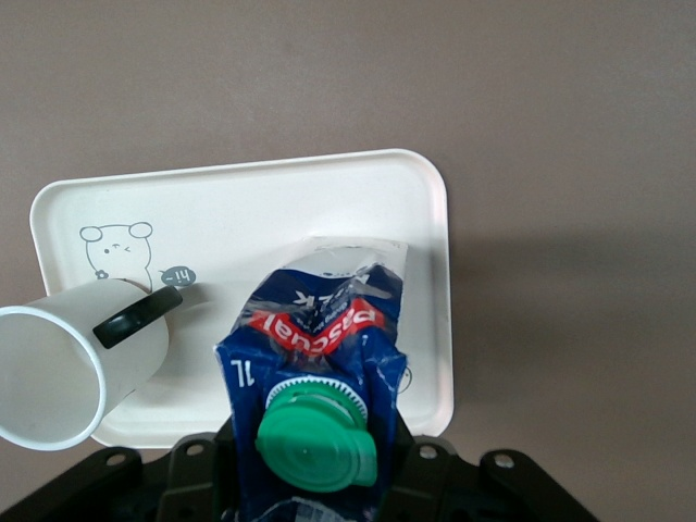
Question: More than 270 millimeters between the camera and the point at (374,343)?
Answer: Nope

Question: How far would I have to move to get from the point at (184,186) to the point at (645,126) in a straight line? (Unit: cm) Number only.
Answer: 31.6

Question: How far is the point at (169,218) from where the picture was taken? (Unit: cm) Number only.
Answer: 31.3

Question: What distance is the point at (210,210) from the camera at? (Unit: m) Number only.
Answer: 0.308

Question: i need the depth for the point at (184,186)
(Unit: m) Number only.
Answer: 0.307

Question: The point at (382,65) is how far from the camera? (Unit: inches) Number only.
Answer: 10.9

